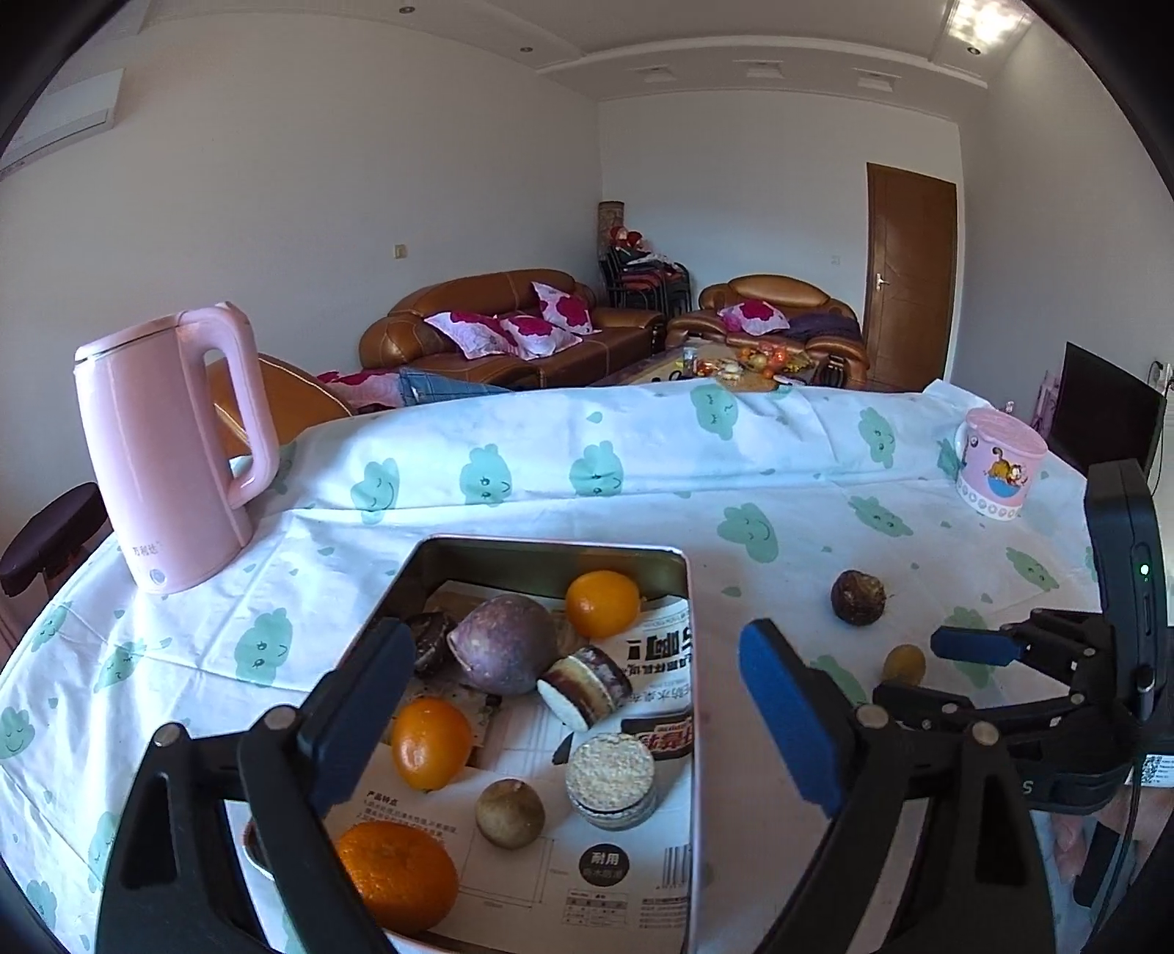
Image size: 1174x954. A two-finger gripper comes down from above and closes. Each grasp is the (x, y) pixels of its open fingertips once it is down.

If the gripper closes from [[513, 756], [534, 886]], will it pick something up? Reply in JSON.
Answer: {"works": true}

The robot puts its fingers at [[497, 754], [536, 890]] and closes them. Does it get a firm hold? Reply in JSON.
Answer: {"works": true}

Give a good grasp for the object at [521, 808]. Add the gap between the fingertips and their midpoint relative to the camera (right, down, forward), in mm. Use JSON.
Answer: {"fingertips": [[504, 864], [519, 777]], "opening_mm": 40, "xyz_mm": [-24, 124, 143]}

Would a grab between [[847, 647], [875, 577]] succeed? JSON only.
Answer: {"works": true}

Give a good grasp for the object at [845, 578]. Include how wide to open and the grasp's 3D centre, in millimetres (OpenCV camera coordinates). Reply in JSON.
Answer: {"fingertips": [[834, 567], [876, 645]], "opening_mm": 71, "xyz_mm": [171, 62, 231]}

